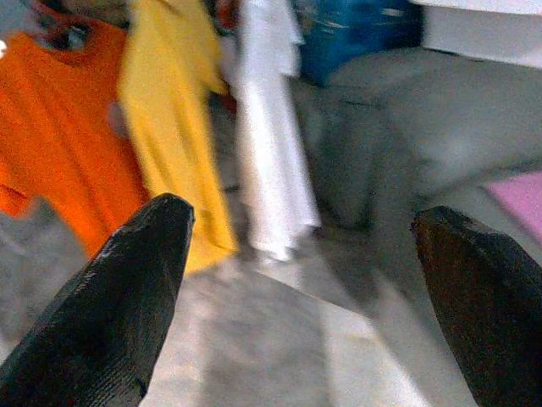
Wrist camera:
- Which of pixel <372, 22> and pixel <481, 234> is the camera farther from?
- pixel <372, 22>
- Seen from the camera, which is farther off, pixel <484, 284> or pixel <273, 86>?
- pixel <273, 86>
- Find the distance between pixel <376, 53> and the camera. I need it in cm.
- 92.6 centimetres
